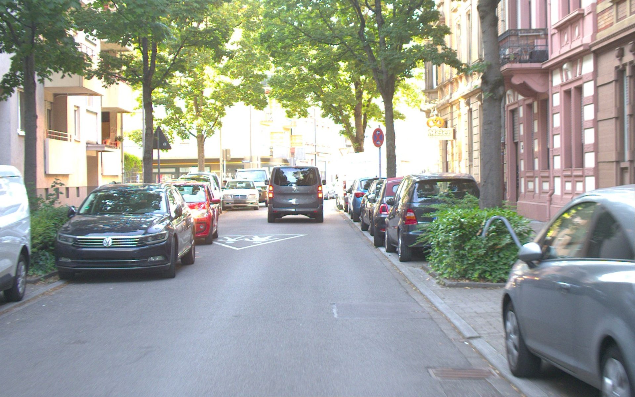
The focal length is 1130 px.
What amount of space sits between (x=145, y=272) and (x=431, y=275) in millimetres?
4577

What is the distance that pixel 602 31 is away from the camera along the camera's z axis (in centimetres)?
2493

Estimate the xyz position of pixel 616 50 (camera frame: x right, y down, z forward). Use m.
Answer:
(6.38, -3.04, 24.00)

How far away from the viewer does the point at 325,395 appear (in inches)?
326

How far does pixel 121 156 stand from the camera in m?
48.8

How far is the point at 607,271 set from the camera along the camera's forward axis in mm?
6798

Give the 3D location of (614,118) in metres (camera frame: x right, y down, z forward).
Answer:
(6.44, -1.62, 24.37)

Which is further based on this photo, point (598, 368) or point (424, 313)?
point (424, 313)

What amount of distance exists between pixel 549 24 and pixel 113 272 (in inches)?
701

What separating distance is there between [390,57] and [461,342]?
2825cm

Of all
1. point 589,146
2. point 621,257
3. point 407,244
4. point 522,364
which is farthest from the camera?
point 589,146

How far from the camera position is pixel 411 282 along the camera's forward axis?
17559 millimetres

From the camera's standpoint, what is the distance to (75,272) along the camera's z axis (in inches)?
680

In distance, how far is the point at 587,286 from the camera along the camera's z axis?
7.04m

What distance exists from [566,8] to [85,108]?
2022 cm

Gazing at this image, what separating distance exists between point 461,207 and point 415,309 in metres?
4.93

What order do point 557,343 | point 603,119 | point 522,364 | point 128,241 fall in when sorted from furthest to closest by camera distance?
point 603,119
point 128,241
point 522,364
point 557,343

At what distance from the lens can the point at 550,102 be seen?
30.9 m

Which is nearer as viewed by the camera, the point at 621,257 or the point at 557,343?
the point at 621,257

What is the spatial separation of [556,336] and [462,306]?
6329mm

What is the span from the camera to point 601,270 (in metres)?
6.67

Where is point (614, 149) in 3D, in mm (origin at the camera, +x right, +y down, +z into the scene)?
(6459, -960, 24432)

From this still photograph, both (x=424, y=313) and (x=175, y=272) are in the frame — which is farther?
(x=175, y=272)
